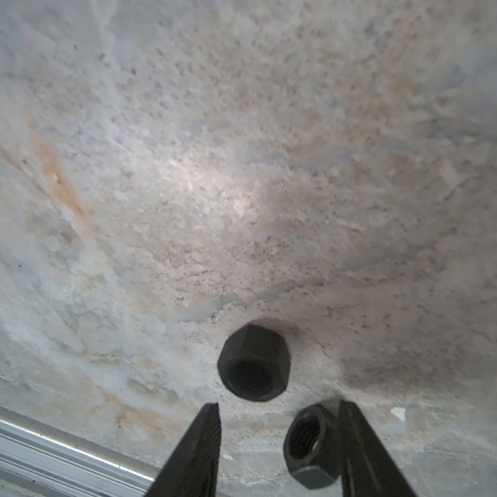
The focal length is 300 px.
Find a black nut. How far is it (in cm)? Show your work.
Pixel: (255, 355)
Endpoints: (244, 398), (267, 329)
Size in the image = sqrt((267 - 244)^2 + (398 - 329)^2) = 73 px
Actual size: about 2.2 cm
Depth = focal length * actual size / size in the image = 300 * 2.2 / 73 = 9.0 cm
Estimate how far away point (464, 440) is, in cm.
10.6
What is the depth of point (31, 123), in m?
0.079
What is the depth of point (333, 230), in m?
0.078
